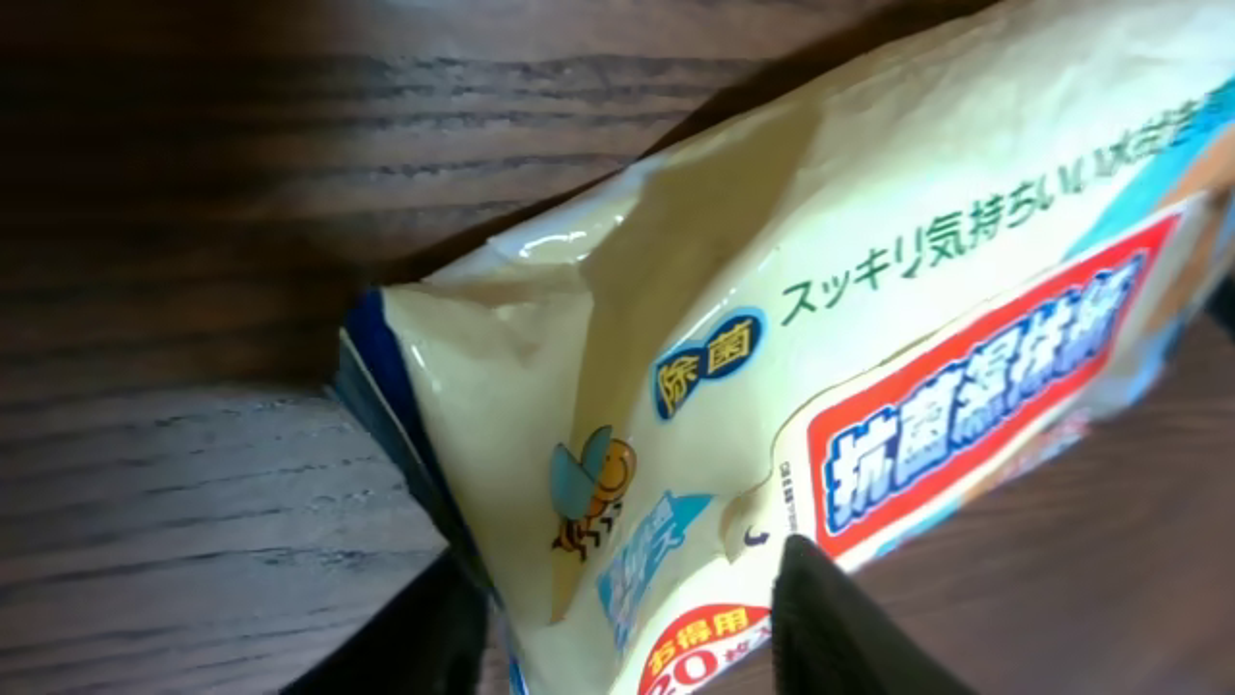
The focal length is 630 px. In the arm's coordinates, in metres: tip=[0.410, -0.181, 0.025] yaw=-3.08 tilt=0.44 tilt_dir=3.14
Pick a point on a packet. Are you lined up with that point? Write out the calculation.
Packet: at (645, 329)
Spot straight below the gripper: (541, 448)
Gap right in the image ≈ 0.014 m
Gap up in the image ≈ 0.030 m
Image right, in the arm's axes = (cos(yaw), sin(yaw)) = (cos(-3.08), sin(-3.08)) = (-0.998, -0.062)
Image up, in the arm's axes = (-sin(yaw), cos(yaw)) = (0.062, -0.998)
Move = gap right · image right + gap up · image up = 0.014 · (-0.998, -0.062) + 0.030 · (0.062, -0.998) = (-0.012, -0.031) m
New position = tip + move = (0.410, -0.181) + (-0.012, -0.031) = (0.398, -0.212) m
Length of the move = √((-0.012)² + (-0.031)²) = 0.033 m
Lined up (within 0.02 m)? 0.033 ≥ 0.02, so no
